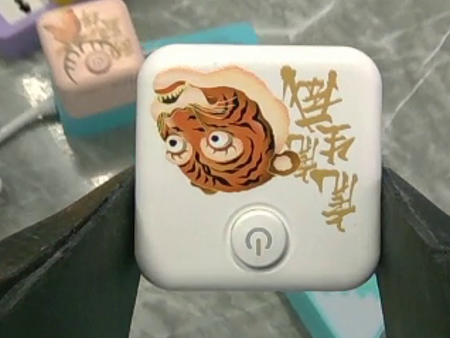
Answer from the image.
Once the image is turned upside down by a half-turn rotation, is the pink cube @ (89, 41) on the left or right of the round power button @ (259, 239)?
right
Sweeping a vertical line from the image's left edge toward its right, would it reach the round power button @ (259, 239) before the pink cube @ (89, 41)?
no
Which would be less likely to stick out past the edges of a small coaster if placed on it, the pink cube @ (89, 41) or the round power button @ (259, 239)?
the round power button
